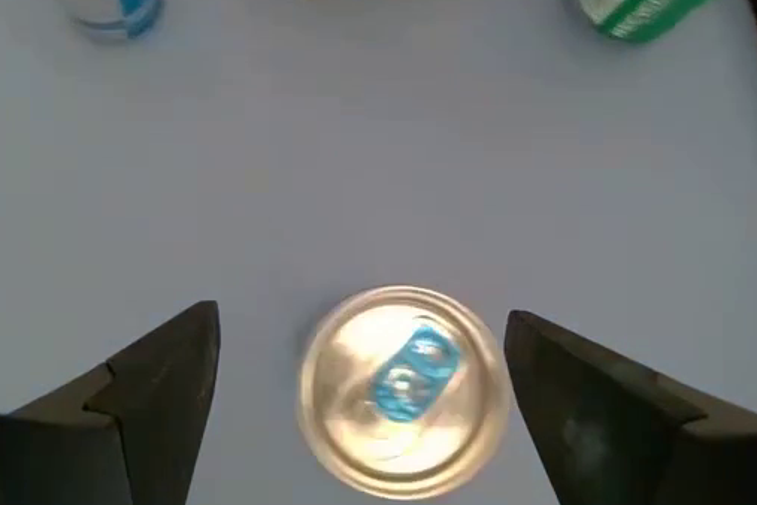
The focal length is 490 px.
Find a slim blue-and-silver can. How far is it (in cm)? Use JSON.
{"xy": [112, 5], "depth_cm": 23.8}
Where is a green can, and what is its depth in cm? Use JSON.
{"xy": [633, 6], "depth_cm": 24.6}
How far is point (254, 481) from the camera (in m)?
0.225
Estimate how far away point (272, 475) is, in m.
0.226
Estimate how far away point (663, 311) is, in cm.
24.8
